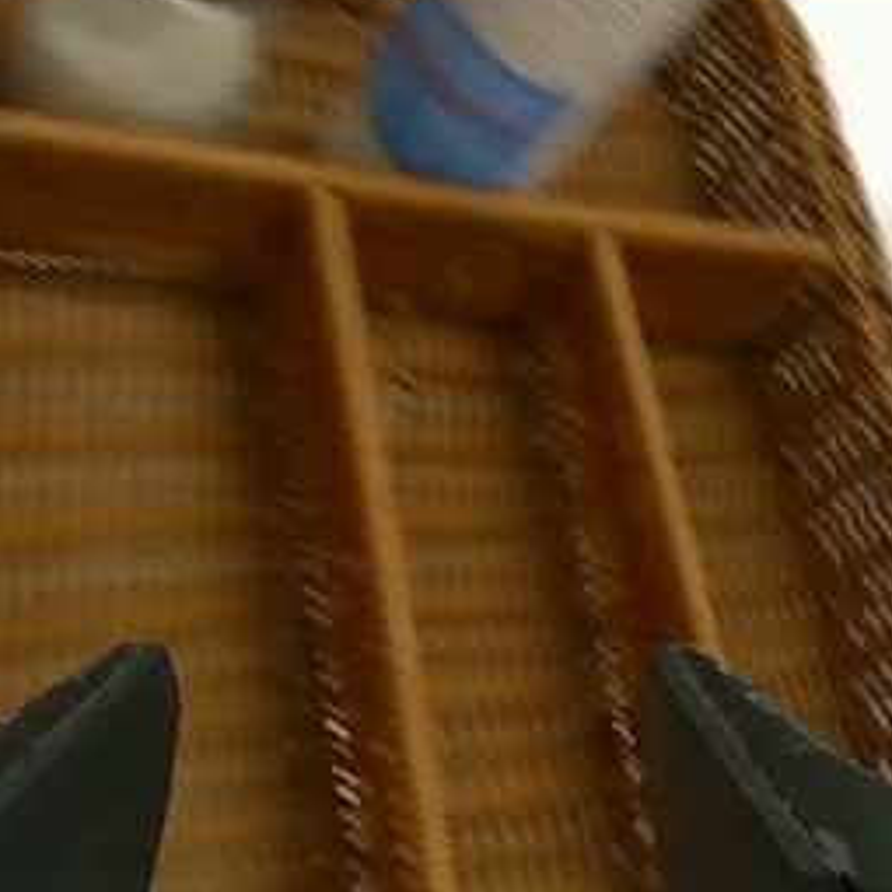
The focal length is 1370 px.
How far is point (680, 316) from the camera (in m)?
0.428
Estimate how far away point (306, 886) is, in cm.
31.6
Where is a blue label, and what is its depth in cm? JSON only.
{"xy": [459, 113], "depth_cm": 34.0}
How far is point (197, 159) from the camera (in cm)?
31.9
